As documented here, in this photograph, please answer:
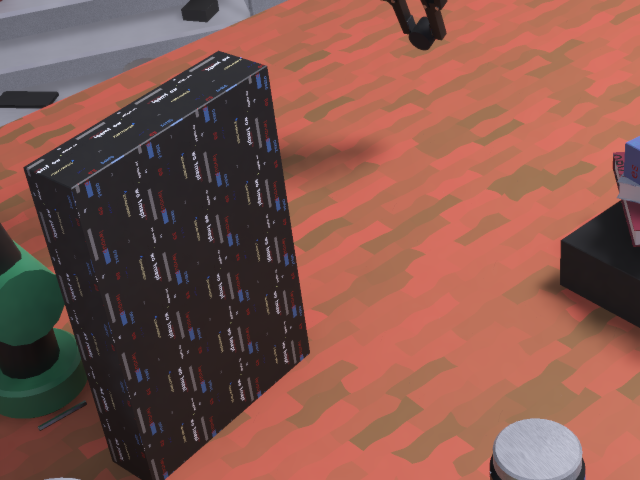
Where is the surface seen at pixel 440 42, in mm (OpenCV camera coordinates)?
(167, -274, 1620)

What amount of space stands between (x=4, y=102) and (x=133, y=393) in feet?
6.919

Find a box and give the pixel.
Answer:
(176,260)

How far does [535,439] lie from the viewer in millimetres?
859

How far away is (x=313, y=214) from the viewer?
1.315 m

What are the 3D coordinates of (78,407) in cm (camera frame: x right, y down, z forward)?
(-22.7, 15.7, 109.5)

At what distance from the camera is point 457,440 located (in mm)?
1014

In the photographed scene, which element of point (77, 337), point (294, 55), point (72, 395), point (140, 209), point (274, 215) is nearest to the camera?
point (140, 209)

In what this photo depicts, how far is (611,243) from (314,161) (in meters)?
0.415

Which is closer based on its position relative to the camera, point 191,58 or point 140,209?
point 140,209

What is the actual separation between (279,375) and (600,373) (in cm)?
29.5

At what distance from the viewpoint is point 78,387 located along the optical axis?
1.106 metres

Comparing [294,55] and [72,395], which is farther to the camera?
[294,55]

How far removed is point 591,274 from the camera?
44.22 inches

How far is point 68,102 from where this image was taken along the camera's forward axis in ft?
5.233

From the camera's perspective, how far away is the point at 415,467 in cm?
99.4

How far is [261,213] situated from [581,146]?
1.712 feet

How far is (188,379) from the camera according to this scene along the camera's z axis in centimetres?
99.4
